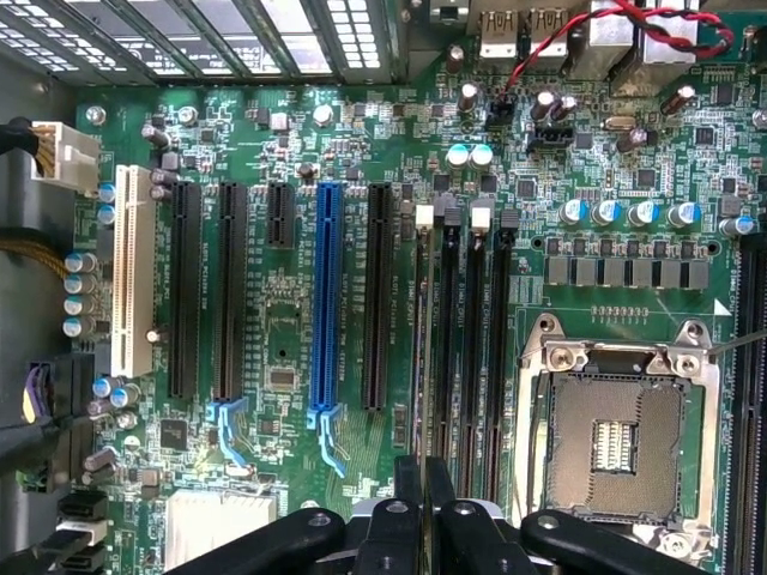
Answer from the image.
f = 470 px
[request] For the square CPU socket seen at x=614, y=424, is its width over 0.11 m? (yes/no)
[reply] no
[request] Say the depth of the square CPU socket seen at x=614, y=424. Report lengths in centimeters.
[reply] Roughly 19 cm from the viewpoint.
